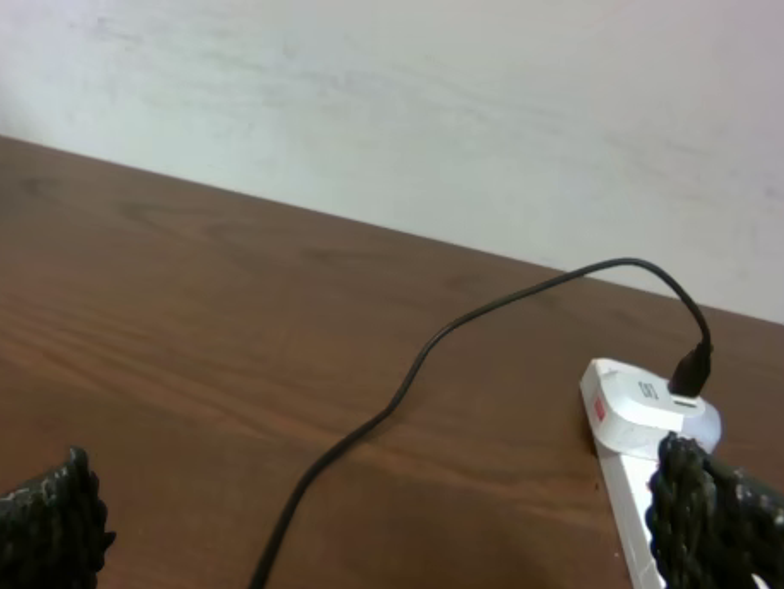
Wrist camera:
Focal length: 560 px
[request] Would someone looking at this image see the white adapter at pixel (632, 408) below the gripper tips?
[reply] No
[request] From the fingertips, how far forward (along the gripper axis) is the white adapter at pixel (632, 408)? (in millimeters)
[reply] 196 mm
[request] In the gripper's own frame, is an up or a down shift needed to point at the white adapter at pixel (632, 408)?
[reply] Down
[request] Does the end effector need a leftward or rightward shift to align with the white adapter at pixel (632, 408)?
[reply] Right
